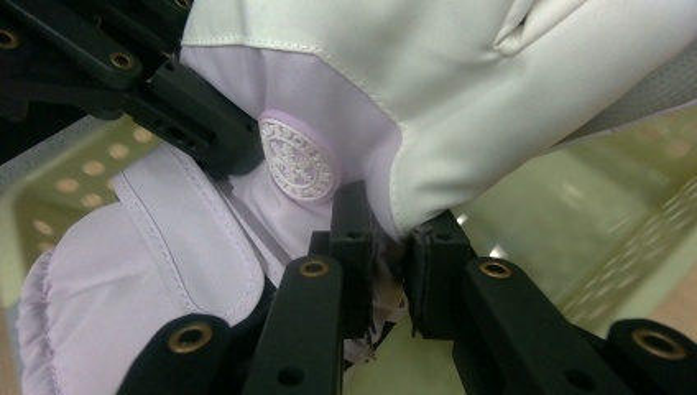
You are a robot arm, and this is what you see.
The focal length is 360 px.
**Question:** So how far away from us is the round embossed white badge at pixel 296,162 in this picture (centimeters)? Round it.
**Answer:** 9 cm

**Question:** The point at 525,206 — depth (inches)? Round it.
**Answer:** 8 in

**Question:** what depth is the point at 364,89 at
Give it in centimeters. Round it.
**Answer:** 7 cm

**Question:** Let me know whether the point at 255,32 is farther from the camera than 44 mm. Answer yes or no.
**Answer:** yes

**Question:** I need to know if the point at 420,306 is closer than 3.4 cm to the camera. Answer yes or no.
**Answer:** no

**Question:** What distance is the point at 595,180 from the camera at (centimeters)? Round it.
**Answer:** 20 cm

